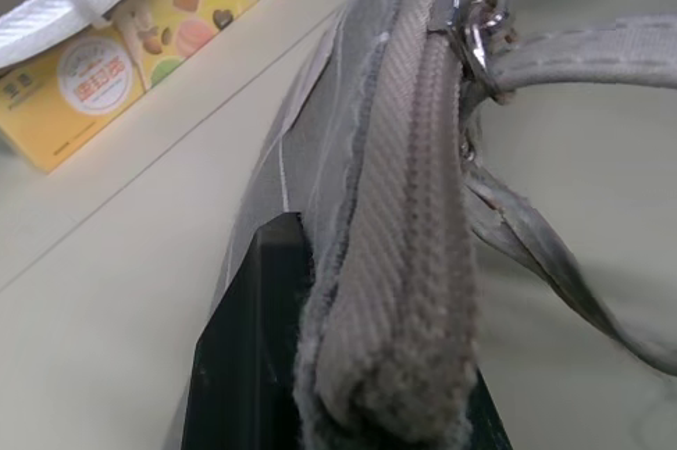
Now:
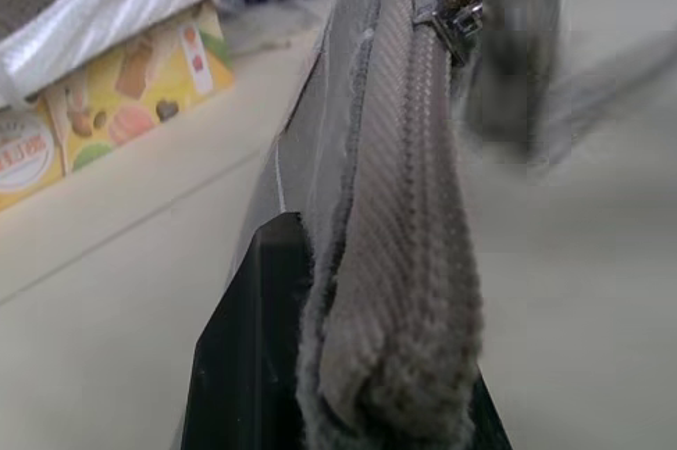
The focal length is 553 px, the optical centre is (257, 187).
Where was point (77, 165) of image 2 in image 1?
[155, 81]
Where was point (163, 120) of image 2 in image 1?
[221, 28]
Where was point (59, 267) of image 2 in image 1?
[164, 152]
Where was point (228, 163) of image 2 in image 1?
[291, 41]
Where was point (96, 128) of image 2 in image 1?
[165, 44]
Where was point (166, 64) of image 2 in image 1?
out of view
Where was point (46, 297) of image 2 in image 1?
[160, 173]
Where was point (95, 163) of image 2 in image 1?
[170, 76]
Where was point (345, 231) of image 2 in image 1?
on the gripper
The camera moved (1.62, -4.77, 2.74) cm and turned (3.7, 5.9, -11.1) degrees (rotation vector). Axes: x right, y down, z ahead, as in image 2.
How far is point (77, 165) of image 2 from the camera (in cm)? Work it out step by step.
In image 1: (155, 81)
Lens distortion: small
With the camera's turn undone = (155, 81) rotated by (-3.7, -5.9, 11.1) degrees = (116, 92)
Shift in y = 92 - 165 = -73 px
Pixels from centre = 92 - 187 = -95 px
Depth = (focal length · move down - pixels from centre · move ahead) / shift = (553 · (-4.77) - (-95) · 2.74) / (-73) = (-2637.81 - (-260.3)) / (-73) = -2377.51 / (-73) = 32.6 cm
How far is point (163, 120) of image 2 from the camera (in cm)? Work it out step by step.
In image 1: (221, 28)
Lens distortion: small
With the camera's turn undone = (221, 28) rotated by (-3.7, -5.9, 11.1) degrees = (192, 55)
Shift in y = 55 - 120 = -65 px
Pixels from centre = 55 - 187 = -132 px
Depth = (focal length · move down - pixels from centre · move ahead) / shift = (553 · (-4.77) - (-132) · 2.74) / (-65) = (-2637.81 - (-361.68)) / (-65) = -2276.13 / (-65) = 35.0 cm
